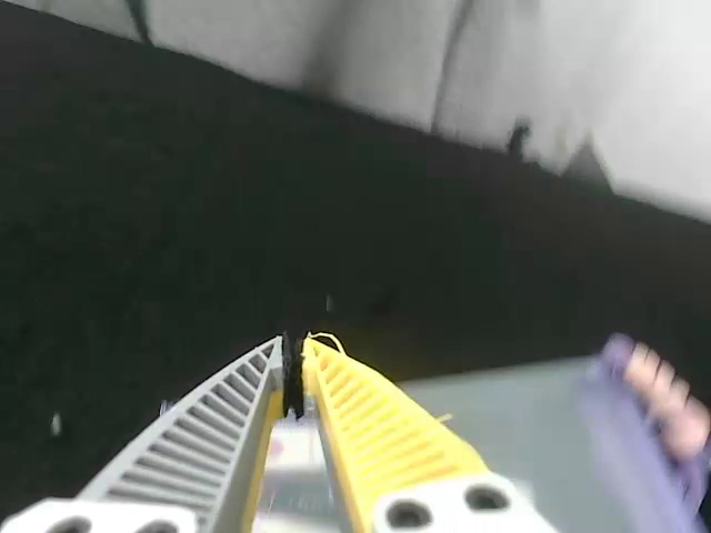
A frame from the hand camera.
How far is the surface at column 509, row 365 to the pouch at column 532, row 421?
3.5 cm

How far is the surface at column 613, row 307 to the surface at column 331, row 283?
20.8 cm

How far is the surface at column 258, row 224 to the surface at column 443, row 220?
14.2 cm

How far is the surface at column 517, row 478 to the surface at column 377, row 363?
8.6 cm

